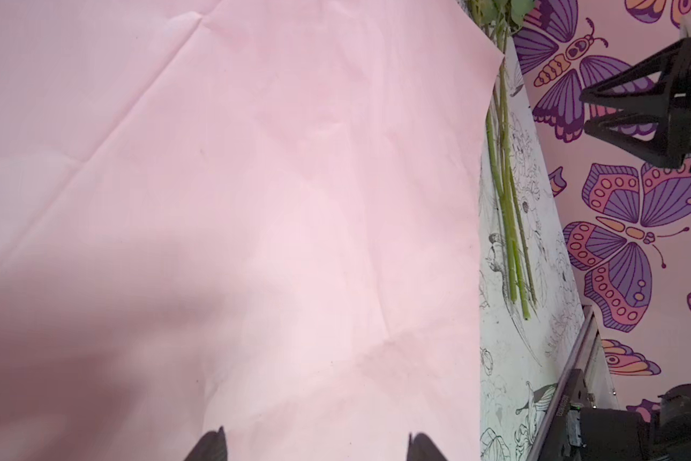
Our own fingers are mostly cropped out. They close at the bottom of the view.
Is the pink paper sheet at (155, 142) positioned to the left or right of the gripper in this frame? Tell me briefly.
Easy: left.
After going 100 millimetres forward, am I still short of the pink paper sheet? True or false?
False.
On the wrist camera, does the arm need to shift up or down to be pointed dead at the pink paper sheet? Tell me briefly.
Up, toward the pink paper sheet.
